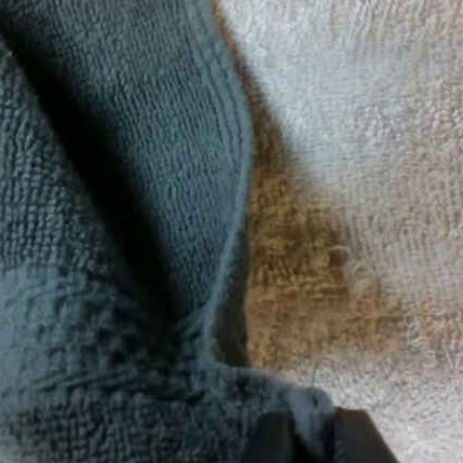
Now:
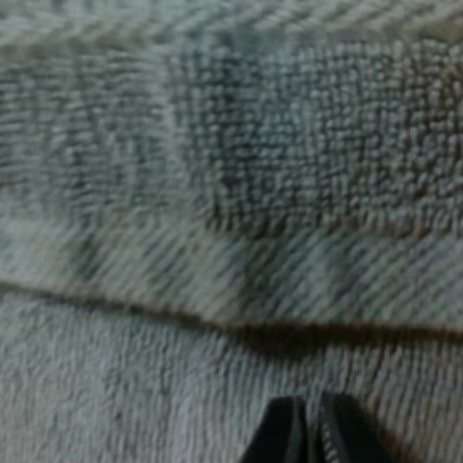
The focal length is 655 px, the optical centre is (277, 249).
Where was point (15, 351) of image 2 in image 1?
out of view
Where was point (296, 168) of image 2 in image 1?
out of view
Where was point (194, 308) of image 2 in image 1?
out of view
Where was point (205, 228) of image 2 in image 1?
out of view
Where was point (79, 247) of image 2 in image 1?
out of view
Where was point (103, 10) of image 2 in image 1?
out of view
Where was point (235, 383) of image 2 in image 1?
out of view
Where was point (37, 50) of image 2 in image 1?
out of view
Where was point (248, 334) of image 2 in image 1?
out of view
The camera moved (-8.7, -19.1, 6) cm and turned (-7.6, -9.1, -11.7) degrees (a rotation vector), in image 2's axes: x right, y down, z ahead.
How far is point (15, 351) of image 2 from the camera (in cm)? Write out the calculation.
Match in image 1: out of view, so can't triangulate
Depth by eye ≈ 13.8 cm
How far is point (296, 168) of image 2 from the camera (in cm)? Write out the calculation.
Match in image 1: out of view, so can't triangulate
Depth by eye ≈ 11.3 cm
